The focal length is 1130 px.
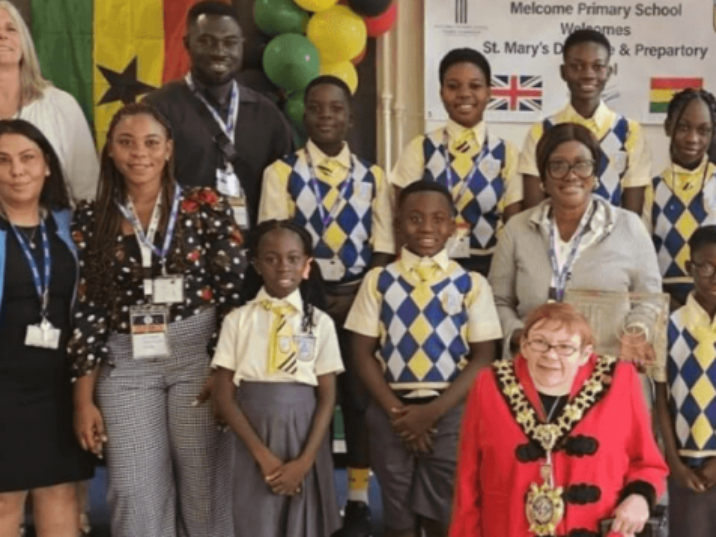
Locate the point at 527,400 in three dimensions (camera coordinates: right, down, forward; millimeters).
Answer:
(388, 304, 2575)

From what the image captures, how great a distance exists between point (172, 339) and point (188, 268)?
0.74ft

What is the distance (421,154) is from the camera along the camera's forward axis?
380 cm

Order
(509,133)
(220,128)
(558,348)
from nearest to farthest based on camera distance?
(558,348) → (220,128) → (509,133)

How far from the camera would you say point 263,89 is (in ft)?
17.7

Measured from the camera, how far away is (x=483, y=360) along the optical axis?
10.9 feet

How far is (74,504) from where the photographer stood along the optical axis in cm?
382

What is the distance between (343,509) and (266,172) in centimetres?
138

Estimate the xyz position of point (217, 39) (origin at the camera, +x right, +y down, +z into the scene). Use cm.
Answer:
(-47, -77, 391)

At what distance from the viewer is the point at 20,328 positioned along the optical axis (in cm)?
358

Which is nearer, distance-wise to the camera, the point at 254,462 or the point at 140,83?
the point at 254,462

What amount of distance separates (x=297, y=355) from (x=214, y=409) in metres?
0.39

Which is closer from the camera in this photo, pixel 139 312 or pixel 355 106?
pixel 139 312

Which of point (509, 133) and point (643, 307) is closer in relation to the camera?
point (643, 307)

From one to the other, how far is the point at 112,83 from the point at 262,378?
2951 mm

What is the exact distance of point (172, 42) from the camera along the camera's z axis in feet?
19.3

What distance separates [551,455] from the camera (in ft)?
8.33

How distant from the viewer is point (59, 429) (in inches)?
144

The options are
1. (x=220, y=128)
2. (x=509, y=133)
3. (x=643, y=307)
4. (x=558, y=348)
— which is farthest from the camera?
(x=509, y=133)

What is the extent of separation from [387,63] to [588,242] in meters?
2.68

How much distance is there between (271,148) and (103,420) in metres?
1.10

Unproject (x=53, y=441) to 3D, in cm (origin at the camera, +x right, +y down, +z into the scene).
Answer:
(-96, 55, 367)

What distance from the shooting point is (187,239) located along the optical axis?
3.52m
